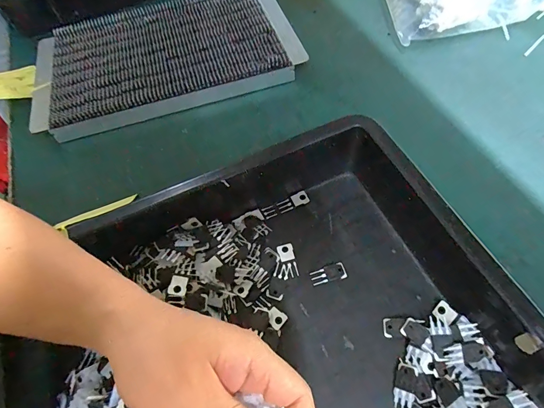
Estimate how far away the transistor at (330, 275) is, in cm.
32.9
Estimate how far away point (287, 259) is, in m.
0.335
